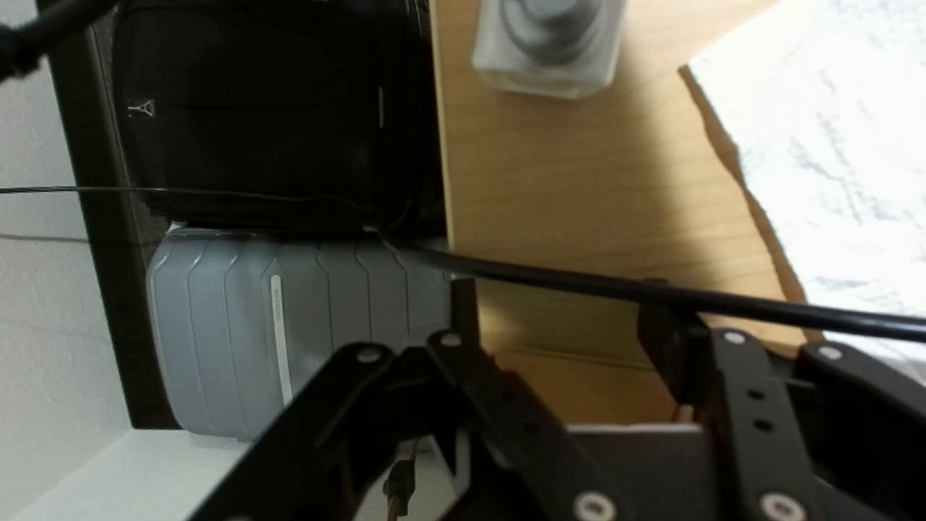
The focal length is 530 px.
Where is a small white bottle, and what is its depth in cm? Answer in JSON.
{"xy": [548, 40], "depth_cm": 9.4}
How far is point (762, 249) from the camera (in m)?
0.166
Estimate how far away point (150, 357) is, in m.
0.979
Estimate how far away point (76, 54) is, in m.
0.894
